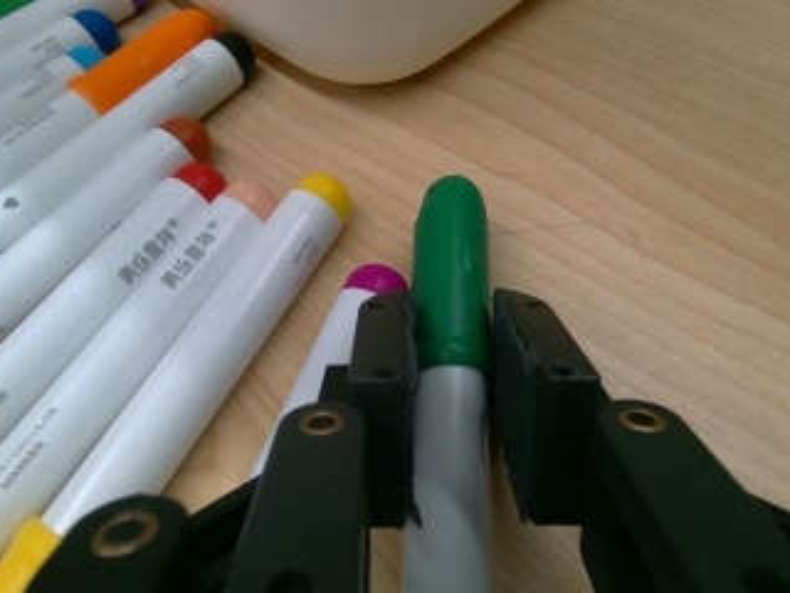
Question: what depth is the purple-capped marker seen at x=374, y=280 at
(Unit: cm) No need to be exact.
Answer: approx. 11 centimetres

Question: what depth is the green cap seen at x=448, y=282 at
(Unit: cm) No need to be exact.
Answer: approx. 9 centimetres

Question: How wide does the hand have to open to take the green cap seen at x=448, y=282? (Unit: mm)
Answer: approx. 13 millimetres

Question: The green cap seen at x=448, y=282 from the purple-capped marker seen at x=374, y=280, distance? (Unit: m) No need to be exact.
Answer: approx. 0.02 metres

